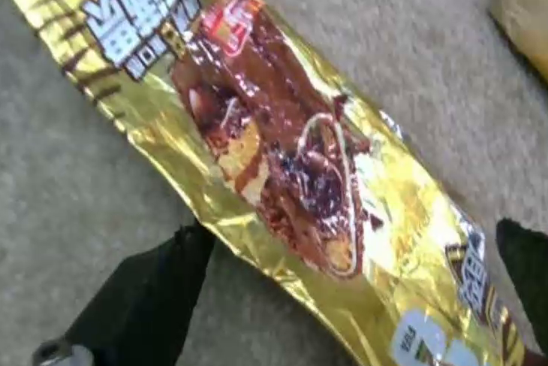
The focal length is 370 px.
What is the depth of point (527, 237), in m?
0.112
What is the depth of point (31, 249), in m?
0.111
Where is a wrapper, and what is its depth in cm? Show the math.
Pixel: (281, 158)
Opposite edges: (224, 242), (368, 103)
Apparent span = sqrt((368 - 224)**2 + (242 - 103)**2) = 200 px
Actual span ~ 6.6 cm
Depth = focal length * actual span / apparent span = 370 * 6.6 / 200 = 12.2 cm
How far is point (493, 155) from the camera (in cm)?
15.4
